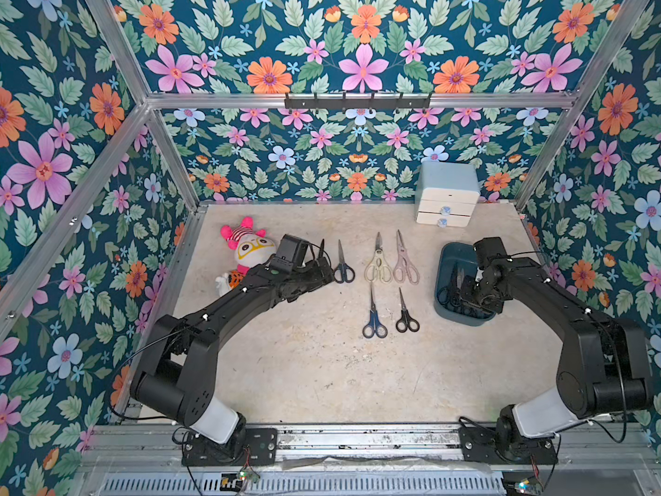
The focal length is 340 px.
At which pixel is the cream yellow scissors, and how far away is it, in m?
(378, 268), 1.041 m
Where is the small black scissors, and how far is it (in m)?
(405, 322), 0.938 m
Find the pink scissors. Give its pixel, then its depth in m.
(404, 270), 1.052 m
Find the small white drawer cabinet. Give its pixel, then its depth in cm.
(446, 193), 106.0 cm
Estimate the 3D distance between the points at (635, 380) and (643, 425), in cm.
49.9
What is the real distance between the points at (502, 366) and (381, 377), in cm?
31.3
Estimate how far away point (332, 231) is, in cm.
115.4
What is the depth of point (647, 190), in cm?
75.8
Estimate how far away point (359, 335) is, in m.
0.921
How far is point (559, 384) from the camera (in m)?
0.498
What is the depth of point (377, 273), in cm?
103.9
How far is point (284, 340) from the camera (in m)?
0.914
